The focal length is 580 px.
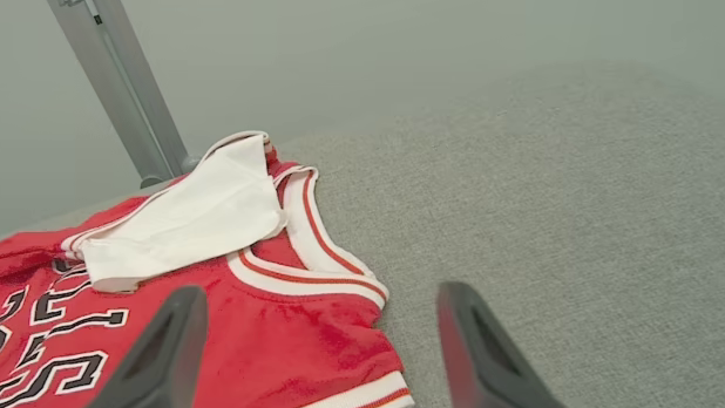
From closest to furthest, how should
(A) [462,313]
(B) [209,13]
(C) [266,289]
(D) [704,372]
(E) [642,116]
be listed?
(A) [462,313]
(D) [704,372]
(C) [266,289]
(E) [642,116]
(B) [209,13]

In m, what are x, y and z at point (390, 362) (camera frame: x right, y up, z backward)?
(0.012, -0.073, -0.261)

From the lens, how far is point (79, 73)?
633 millimetres

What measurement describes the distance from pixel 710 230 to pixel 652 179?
0.049 m

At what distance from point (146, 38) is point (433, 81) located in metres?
0.341

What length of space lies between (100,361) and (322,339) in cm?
12.0

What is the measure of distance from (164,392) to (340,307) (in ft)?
0.680

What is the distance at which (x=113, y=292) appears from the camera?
0.334m

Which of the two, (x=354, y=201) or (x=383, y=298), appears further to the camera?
(x=354, y=201)

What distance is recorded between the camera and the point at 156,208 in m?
0.364

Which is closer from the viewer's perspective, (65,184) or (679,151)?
(679,151)

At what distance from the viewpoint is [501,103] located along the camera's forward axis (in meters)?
0.450

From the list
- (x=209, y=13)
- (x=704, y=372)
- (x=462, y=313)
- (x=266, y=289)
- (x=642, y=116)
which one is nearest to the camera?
(x=462, y=313)

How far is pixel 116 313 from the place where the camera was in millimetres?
318

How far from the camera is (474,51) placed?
72.5cm

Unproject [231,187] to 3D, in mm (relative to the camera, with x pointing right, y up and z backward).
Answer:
(-85, 11, -370)

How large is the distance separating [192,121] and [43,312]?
396 millimetres

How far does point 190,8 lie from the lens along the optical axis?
62.1 centimetres

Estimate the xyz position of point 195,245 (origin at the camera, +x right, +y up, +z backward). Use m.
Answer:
(-0.102, -0.026, -0.343)

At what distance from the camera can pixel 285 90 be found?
694 millimetres

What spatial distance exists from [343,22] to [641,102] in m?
0.353

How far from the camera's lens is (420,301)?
0.956ft

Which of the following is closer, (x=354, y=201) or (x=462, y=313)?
(x=462, y=313)
